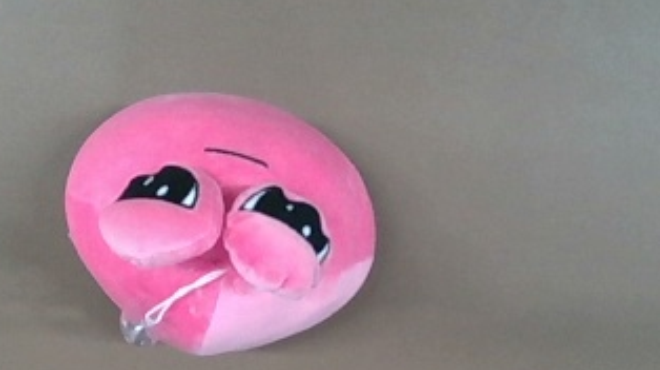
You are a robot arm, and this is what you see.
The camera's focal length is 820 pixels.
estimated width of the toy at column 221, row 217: 16.0 centimeters
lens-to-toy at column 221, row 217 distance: 39.9 centimeters
